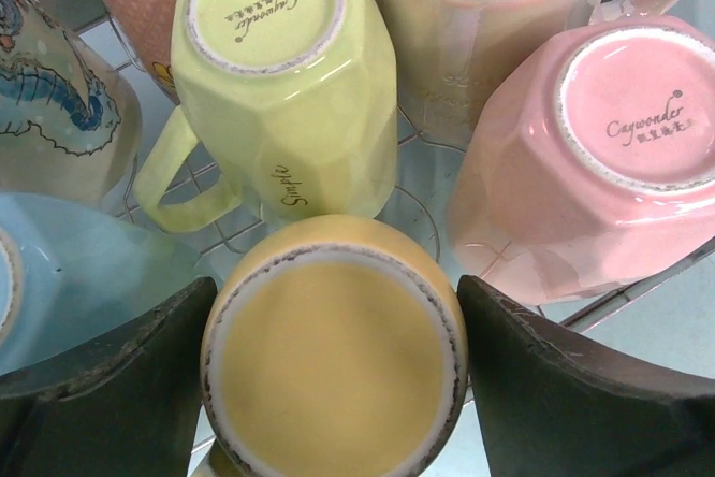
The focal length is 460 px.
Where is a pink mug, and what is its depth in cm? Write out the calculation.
Pixel: (622, 157)
Edges: (515, 71), (687, 254)
Apparent span = √((687 - 515)² + (254 - 71)²) = 251 px
Physical span ≈ 6.7 cm
Distance = focal length · physical span / apparent span = 460 · 6.7 / 251 = 12.3 cm
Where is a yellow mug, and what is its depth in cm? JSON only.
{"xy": [283, 58], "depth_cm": 12.8}
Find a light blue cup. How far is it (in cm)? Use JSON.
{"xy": [25, 272], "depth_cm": 11.7}
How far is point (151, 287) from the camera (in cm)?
15.5
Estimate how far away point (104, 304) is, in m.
0.132
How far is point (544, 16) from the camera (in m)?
0.135
